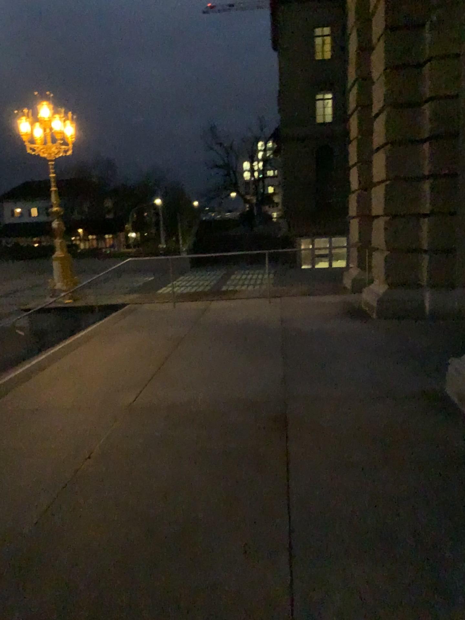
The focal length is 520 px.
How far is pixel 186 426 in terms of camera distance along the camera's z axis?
12.9ft

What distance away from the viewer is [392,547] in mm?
2406

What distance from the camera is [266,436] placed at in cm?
369

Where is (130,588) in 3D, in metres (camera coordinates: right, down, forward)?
(-0.43, 1.23, 2.23)

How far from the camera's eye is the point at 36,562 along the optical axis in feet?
8.00

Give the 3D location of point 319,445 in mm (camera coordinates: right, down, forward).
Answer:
(594, 959, 3477)

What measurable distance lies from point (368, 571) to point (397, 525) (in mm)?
388

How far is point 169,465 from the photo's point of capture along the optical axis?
333 centimetres

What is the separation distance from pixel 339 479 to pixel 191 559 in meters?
1.04

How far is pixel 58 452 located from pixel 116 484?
69 cm

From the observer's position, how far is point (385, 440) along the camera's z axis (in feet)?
11.5

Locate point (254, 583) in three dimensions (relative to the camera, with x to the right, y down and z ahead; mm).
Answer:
(98, 1208, 2225)

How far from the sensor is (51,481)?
3.18m

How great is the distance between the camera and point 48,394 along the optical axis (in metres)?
4.82

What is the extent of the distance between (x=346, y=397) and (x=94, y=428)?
2.05 m

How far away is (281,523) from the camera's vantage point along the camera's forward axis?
8.66 ft
